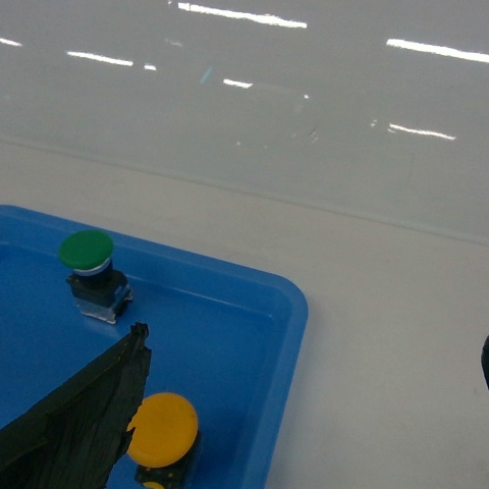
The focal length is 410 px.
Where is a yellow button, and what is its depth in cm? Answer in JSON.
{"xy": [164, 422], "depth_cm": 21.7}
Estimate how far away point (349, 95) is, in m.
0.431
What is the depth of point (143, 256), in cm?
36.0
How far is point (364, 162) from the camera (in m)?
0.456
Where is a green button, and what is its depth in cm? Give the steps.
Location: (85, 250)
Opposite edges: (58, 250), (112, 250)
Size in pixels = 112 − 58 = 54 px
Actual size ≈ 3.8 cm
Depth = focal length × actual size / size in pixels = 410 × 3.8 / 54 = 28.9 cm
